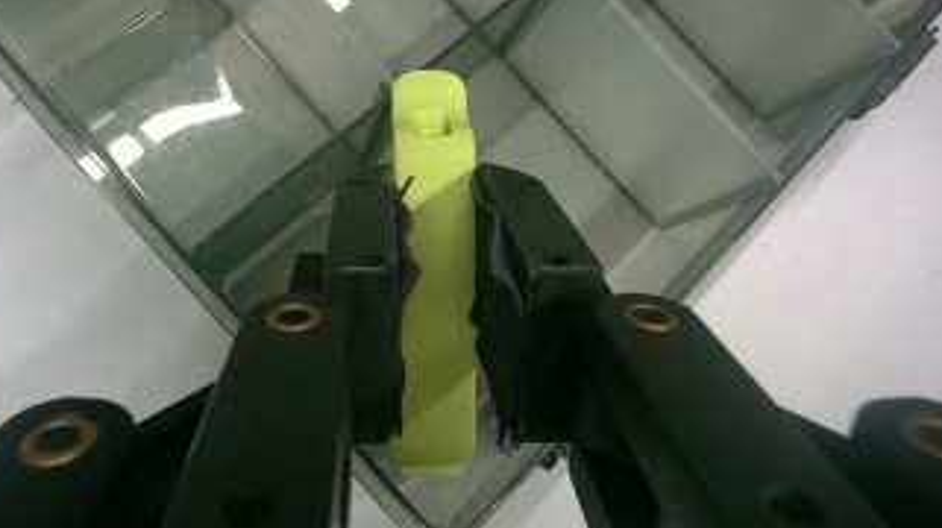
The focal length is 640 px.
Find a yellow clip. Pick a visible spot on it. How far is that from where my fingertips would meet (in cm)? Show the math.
Where the fingertips would meet: pixel (447, 258), depth ≈ 11.2 cm
Yellow clip: pixel (435, 142), depth ≈ 9.3 cm
Ahead = object depth - fingertip depth = 9.3 - 11.2 = -1.9 cm
Right of the fingertips ≈ -0.3 cm
Down from the fingertips ≈ -1.7 cm
Straight-line distance = sqrt(ahead^2 + right^2 + down^2) = sqrt((-1.9)^2 + (-0.3)^2 + (-1.7)^2) = 2.6 cm
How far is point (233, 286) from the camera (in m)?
0.145
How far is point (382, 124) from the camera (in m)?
0.124
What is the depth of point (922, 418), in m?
0.057
